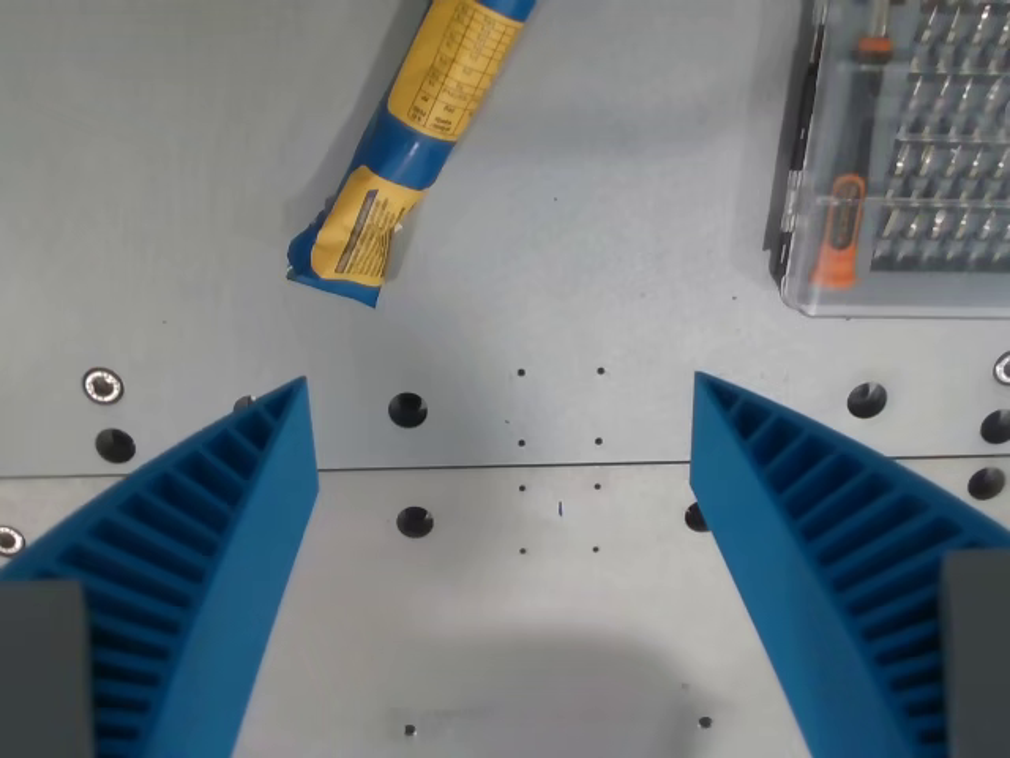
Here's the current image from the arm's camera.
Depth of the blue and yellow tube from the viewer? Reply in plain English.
Estimated at 33.9 cm.
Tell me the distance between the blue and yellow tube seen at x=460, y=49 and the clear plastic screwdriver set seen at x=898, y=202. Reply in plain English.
About 18.6 cm apart.
